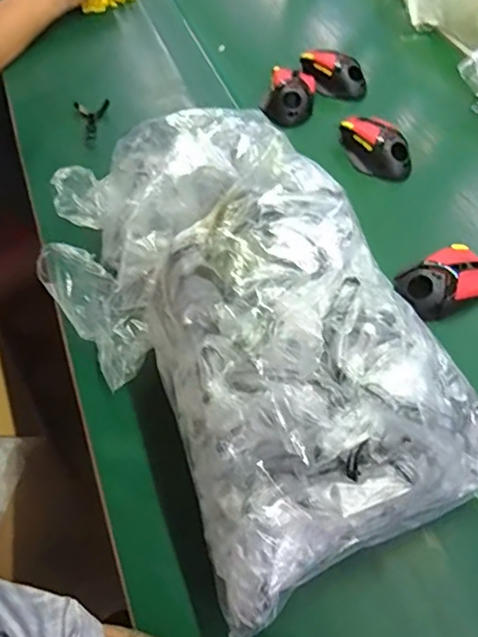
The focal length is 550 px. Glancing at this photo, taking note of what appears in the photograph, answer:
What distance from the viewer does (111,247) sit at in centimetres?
56.4

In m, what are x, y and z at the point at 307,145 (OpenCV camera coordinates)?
(0.105, -0.266, 0.842)

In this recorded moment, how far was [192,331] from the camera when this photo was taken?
43.8 cm

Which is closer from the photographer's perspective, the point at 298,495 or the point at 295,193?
the point at 298,495

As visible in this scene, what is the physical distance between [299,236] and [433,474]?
0.659ft

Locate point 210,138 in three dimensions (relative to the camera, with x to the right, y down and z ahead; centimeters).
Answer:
(-2.9, -18.5, 56.4)

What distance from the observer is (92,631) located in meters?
0.36

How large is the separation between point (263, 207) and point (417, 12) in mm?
668

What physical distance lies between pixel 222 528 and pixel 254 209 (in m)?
0.24

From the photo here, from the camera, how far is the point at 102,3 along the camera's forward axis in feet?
2.97

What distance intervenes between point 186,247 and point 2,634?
0.28 metres

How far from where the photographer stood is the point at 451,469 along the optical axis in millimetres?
403

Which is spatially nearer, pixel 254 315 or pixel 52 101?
pixel 254 315

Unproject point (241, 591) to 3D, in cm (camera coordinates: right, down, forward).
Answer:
(0.2, 18.8, 37.7)

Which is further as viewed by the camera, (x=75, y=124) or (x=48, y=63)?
(x=48, y=63)

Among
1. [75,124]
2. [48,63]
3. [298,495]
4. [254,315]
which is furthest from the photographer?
[48,63]

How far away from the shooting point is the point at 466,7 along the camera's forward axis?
819 millimetres

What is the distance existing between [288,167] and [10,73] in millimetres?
567

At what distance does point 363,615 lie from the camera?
0.42 m

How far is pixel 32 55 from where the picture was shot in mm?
838

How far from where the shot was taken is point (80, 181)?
635 mm

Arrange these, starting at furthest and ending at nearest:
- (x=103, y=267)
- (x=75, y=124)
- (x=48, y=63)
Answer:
(x=48, y=63)
(x=75, y=124)
(x=103, y=267)

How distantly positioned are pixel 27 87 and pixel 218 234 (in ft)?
1.77
